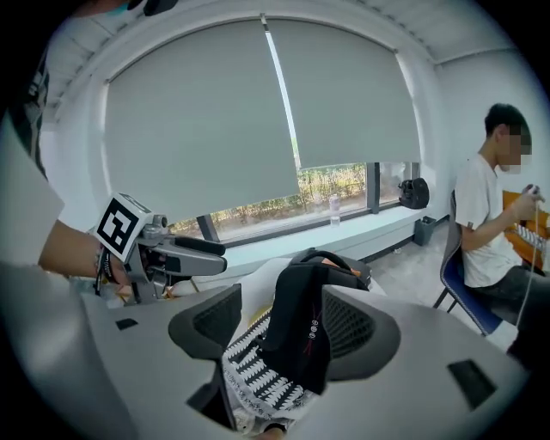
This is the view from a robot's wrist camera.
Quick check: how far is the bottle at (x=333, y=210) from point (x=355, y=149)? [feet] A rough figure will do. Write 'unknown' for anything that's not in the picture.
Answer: Approximately 2 ft.
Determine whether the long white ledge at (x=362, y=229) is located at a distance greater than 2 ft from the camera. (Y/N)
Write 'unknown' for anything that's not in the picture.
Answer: Y.
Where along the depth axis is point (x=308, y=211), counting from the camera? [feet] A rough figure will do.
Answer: Approximately 5 ft.
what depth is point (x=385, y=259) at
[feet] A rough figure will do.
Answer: Approximately 4 ft.
